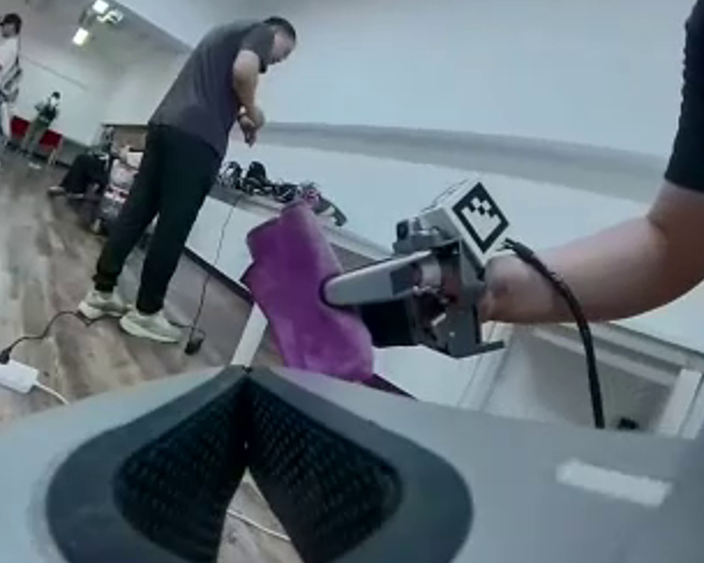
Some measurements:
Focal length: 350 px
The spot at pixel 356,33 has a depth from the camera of 2.27m.
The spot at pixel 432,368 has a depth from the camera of 1.90m.
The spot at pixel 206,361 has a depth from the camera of 1.46m.
